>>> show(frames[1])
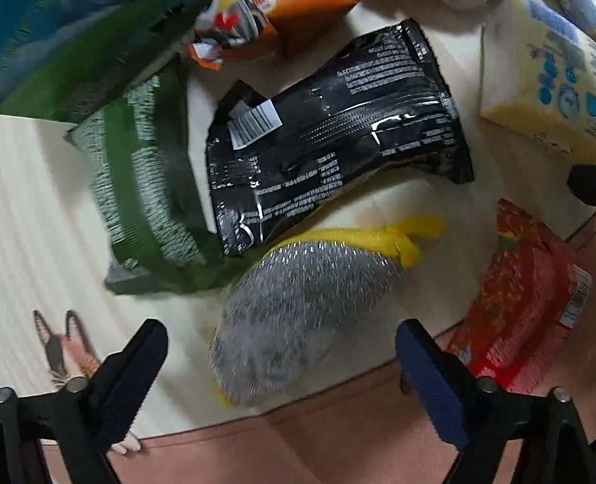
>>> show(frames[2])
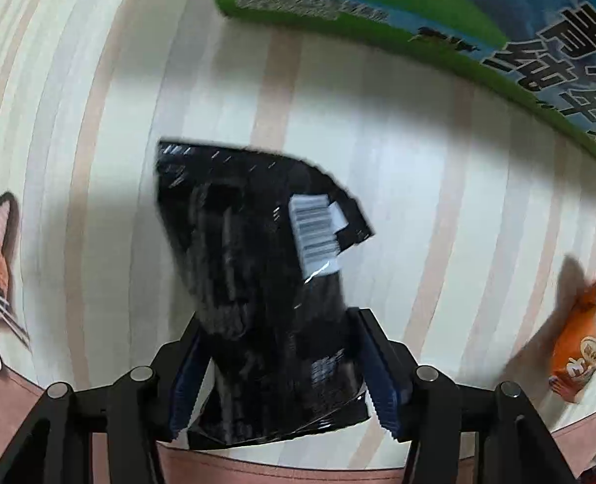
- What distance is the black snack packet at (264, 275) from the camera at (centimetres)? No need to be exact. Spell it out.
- eight centimetres
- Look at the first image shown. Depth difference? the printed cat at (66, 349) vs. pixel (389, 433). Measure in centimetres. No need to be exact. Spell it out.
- four centimetres
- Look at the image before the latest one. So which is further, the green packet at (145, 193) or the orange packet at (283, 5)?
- the green packet
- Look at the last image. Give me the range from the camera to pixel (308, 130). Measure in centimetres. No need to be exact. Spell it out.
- eleven centimetres
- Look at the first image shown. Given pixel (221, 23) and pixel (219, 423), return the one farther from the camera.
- pixel (219, 423)
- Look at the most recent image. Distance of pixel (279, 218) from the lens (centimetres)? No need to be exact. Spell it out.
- nine centimetres
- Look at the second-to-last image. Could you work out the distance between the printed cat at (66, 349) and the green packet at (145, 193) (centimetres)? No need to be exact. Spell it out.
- eighteen centimetres
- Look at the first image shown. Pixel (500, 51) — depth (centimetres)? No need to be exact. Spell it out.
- eleven centimetres
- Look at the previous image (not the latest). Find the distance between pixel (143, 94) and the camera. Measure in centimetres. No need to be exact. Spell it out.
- twelve centimetres
